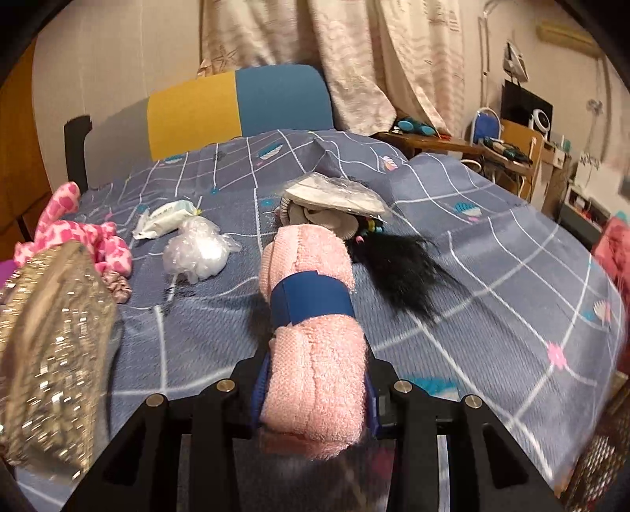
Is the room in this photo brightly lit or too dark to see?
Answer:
The room is well lit, and the objects on the bed are easy to see.
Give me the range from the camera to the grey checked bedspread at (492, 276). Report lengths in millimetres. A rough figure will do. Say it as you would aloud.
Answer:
Two hundred thirteen millimetres
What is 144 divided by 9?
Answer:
144 divided by 9 is 16.
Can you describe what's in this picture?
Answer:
A gripper is at a rolled pink towel on a bed covered with a patterned spread, with a shiny gold bag, a polka-dot item, crumpled plastic and a black hair-like bundle around it, and a cluttered desk behind.
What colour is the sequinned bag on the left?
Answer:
The sequinned bag is gold.
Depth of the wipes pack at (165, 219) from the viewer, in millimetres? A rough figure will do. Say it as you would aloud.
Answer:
Three hundred one millimetres
